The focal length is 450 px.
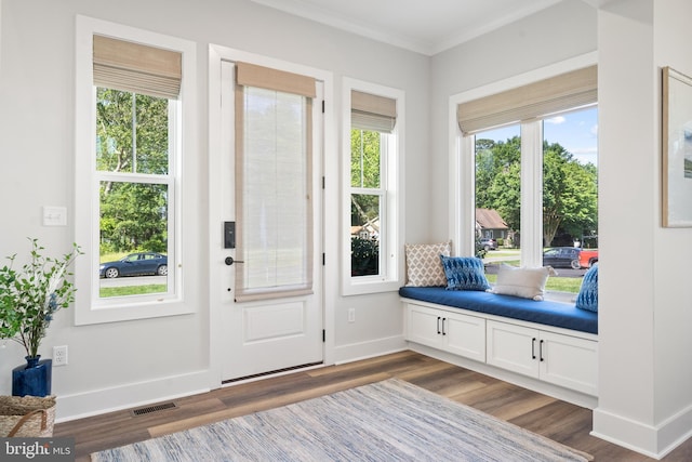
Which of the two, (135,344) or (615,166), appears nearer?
(615,166)

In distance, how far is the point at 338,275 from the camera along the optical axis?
13.5 feet

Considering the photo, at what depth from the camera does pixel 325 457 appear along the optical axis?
242cm

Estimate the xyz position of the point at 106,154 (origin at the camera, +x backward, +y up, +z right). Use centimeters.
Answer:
(-311, 53, -164)

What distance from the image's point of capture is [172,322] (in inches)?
128

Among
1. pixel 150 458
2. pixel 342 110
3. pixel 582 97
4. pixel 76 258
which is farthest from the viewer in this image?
pixel 342 110

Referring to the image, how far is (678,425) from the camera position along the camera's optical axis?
8.50ft

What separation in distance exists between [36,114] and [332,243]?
2.34m

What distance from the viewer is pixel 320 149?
3975mm

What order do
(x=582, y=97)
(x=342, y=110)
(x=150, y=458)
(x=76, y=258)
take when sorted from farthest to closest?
(x=342, y=110) > (x=582, y=97) > (x=76, y=258) > (x=150, y=458)

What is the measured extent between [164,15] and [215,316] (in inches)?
86.6

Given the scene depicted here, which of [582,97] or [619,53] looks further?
[582,97]

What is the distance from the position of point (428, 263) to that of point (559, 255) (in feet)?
3.89

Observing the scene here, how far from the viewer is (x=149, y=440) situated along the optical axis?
258 cm

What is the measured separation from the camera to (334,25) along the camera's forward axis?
4.01 m

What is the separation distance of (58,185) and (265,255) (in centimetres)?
150

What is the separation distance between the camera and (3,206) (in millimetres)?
2688

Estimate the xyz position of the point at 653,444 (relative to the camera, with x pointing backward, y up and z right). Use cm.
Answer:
(-243, -114, 165)

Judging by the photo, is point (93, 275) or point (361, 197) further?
point (361, 197)

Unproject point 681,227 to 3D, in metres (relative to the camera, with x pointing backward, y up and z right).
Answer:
(-2.62, 0.02, 1.94)

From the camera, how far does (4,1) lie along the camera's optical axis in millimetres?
2691

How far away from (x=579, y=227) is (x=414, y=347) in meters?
1.88

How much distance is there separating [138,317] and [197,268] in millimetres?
509
